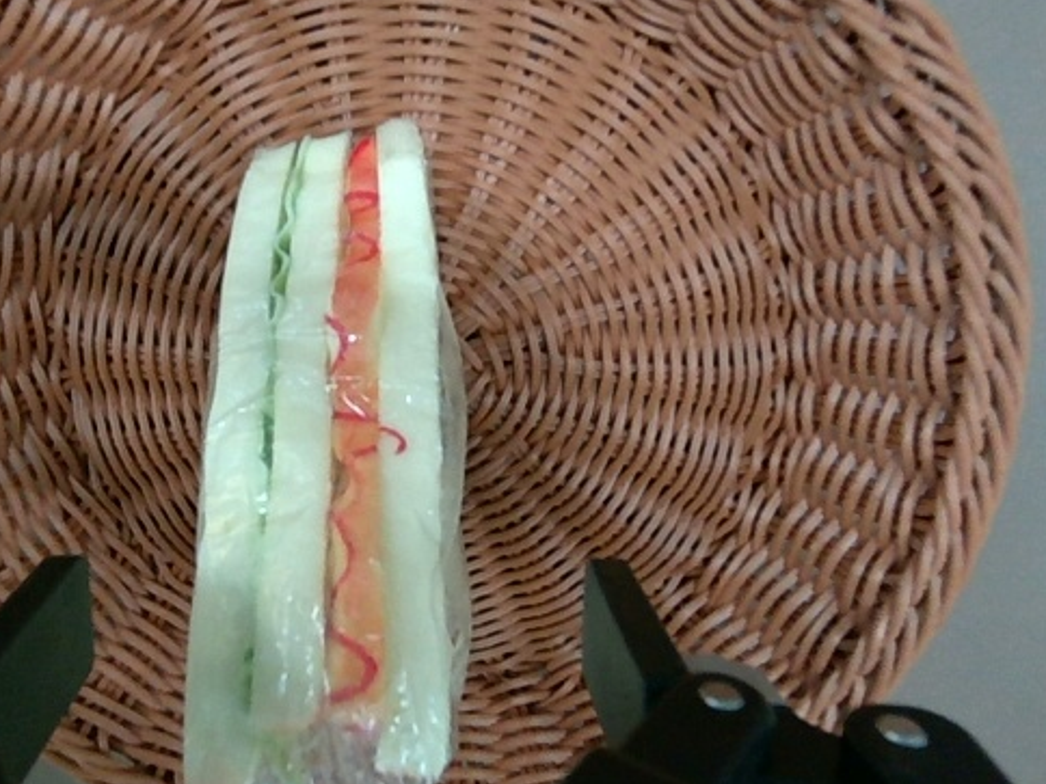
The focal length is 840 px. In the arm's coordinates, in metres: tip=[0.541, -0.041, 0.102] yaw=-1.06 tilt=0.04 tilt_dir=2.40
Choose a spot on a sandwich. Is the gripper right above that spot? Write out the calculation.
Sandwich: pixel (336, 489)
Where the gripper would land: (343, 571)
Error right in the image ≈ -0.001 m
Error up in the image ≈ 0.016 m
Image right, in the arm's axes = (cos(yaw), sin(yaw)) = (cos(-1.06), sin(-1.06)) = (0.489, -0.872)
Image up, in the arm's axes = (-sin(yaw), cos(yaw)) = (0.872, 0.489)
Move = error right × image right + error up × image up = -0.001 × (0.489, -0.872) + 0.016 × (0.872, 0.489) = (0.013, 0.009) m
Target = tip + move = (0.541, -0.041) + (0.013, 0.009) = (0.554, -0.032) m
Distance to move = √(0.013² + 0.009²) = 0.016 m
Lined up (within 0.02 m)? 0.016 < 0.02, so yes
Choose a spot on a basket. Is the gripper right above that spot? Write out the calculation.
Basket: pixel (722, 206)
Where the gripper would land: (343, 571)
Error right in the image ≈ 0.098 m
Error up in the image ≈ 0.066 m
Image right, in the arm's axes = (cos(yaw), sin(yaw)) = (cos(-1.06), sin(-1.06)) = (0.489, -0.872)
Image up, in the arm's axes = (-sin(yaw), cos(yaw)) = (0.872, 0.489)
Move = error right × image right + error up × image up = 0.098 × (0.489, -0.872) + 0.066 × (0.872, 0.489) = (0.105, -0.053) m
Target = tip + move = (0.541, -0.041) + (0.105, -0.053) = (0.646, -0.094) m
Distance to move = √(0.105² + (-0.053)²) = 0.118 m
Lined up (within 0.02 m)? 0.118 ≥ 0.02, so no
